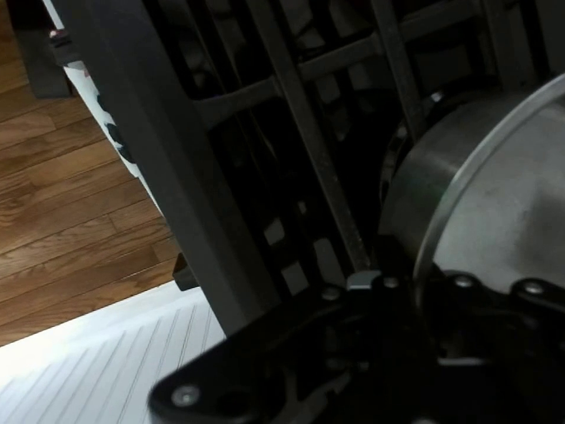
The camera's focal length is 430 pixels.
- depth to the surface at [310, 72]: 19 cm
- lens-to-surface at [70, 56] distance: 26 cm
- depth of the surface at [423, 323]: 10 cm
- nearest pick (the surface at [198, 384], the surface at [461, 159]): the surface at [198, 384]
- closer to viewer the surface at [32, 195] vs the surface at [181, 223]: the surface at [181, 223]
